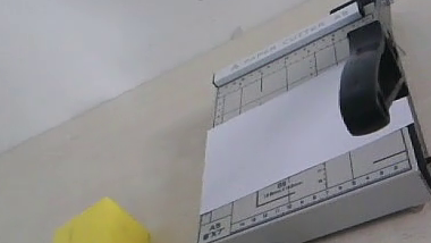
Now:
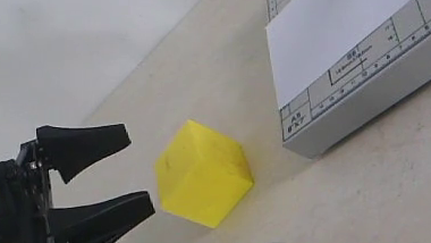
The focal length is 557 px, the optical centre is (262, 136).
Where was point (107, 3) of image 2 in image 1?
[56, 57]
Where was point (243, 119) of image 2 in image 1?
[159, 210]
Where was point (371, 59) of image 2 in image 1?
[298, 194]
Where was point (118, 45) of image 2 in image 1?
[52, 99]
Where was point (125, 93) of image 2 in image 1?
[42, 146]
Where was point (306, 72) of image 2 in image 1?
[236, 187]
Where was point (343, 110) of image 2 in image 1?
[260, 234]
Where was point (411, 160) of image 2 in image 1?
out of view
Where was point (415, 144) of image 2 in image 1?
out of view
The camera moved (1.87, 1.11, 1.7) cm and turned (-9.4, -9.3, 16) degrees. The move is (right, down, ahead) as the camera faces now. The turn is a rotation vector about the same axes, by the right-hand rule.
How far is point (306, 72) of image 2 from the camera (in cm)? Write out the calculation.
Same point in image 1: (236, 187)
Lens distortion: small
With the camera's turn undone = (236, 187) rotated by (9.4, 9.3, -16) degrees = (328, 89)
Shift in x = 328 − 306 = 22 px
Pixels from centre = 328 − 262 = 66 px
Depth = (focal length × move right − pixels from centre × move ahead) / shift = (557 × 1.87 − 66 × 1.7) / 22 = (1041.59 − 112.2) / 22 = 929.39 / 22 = 42.2 cm
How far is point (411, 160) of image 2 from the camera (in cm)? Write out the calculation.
Same point in image 1: out of view, so can't triangulate
Estimated depth ≈ 36.7 cm
